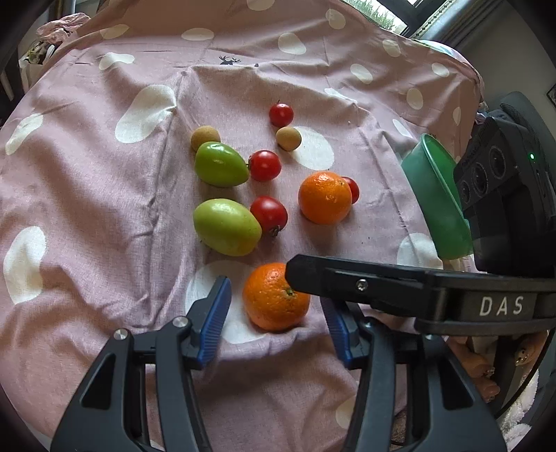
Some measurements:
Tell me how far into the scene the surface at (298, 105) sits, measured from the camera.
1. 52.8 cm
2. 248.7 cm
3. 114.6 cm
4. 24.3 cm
4
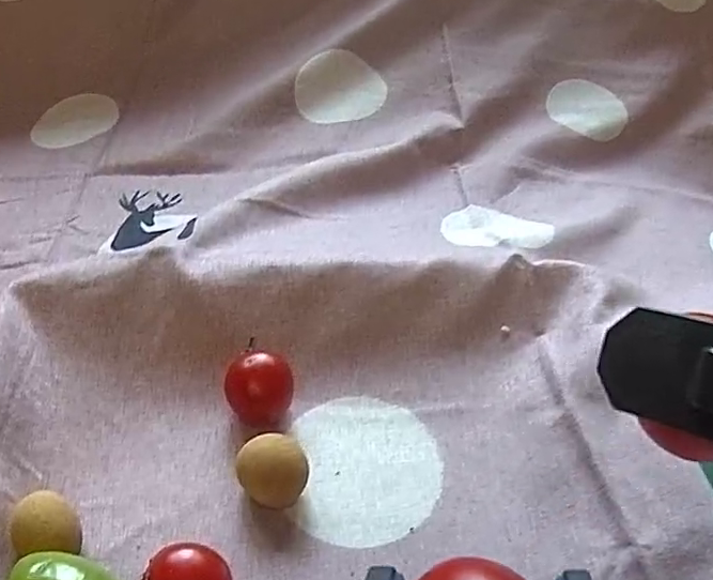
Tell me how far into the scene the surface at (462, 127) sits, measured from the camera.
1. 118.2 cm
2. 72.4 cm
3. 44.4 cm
3
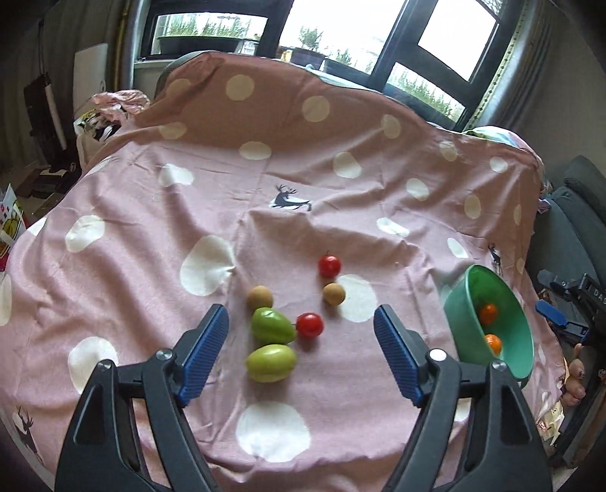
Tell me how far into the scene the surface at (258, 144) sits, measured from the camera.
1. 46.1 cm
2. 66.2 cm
1
